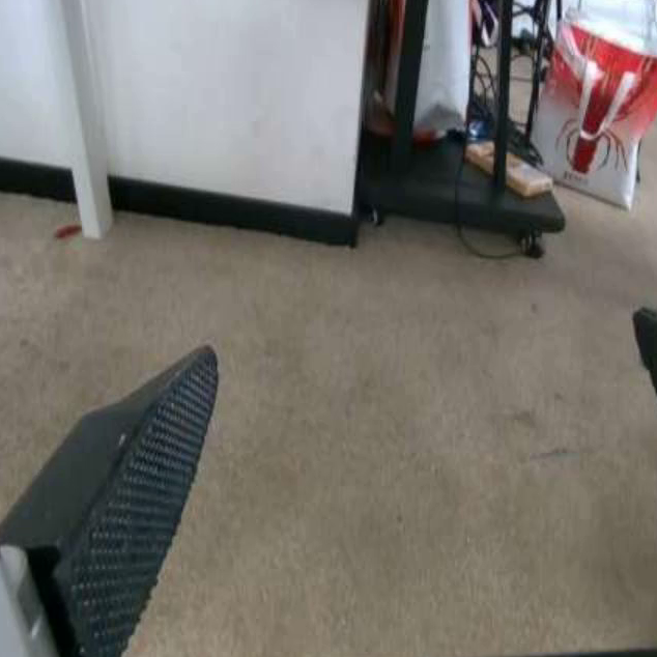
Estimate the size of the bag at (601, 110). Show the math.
Actual size ≈ 25.4 cm
Edge pixels: (542, 89), (647, 127)
Size in pixels = √((647 − 542)² + (127 − 89)²) = 112 px
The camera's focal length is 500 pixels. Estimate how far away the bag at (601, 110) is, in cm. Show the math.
Depth = focal length × actual size ÷ size in pixels = 500 × 25.4 ÷ 112 = 113.4 cm
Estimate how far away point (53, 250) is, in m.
0.777
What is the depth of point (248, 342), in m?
0.694
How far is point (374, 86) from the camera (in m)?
1.086
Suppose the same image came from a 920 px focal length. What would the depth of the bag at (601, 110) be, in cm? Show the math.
Depth = focal length × actual size ÷ size in pixels = 920 × 25.4 ÷ 112 = 208.6 cm
